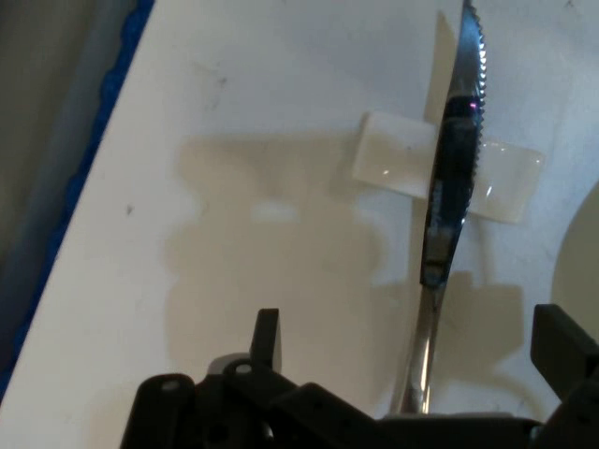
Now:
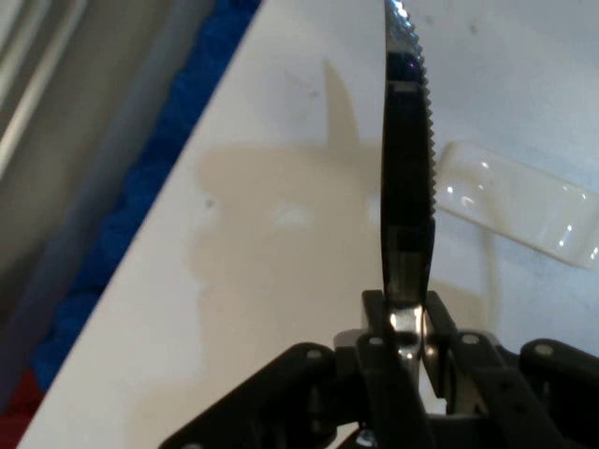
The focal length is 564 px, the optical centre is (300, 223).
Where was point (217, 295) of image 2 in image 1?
[152, 301]
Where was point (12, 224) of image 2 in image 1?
out of view
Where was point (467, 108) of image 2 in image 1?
[377, 74]
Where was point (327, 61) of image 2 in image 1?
[229, 43]
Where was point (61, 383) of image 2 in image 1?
[9, 412]
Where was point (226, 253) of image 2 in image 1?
[156, 256]
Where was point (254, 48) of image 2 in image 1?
[152, 39]
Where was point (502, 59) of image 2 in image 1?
[405, 19]
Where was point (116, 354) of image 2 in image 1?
[59, 376]
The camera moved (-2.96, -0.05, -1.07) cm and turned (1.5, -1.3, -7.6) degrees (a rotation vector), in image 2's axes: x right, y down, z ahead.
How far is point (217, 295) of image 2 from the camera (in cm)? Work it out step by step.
Same point in image 1: (152, 301)
Lens distortion: small
Corrected for the turn = (152, 301) rotated by (-1.5, 1.3, 7.6) degrees = (155, 296)
Disparity in x = 155 − 217 = -62 px
Pixels from centre = 155 − 300 = -145 px
Depth = (focal length × move right − pixels from centre × move ahead) ÷ disparity = (564 × (-2.96) − (-145) × (-1.07)) ÷ (-62) = (-1669.44 − 155.15) ÷ (-62) = -1824.59 ÷ (-62) = 29.4 cm
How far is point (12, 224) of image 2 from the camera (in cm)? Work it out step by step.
Same point in image 1: out of view, so can't triangulate
Depth ≈ 46.0 cm
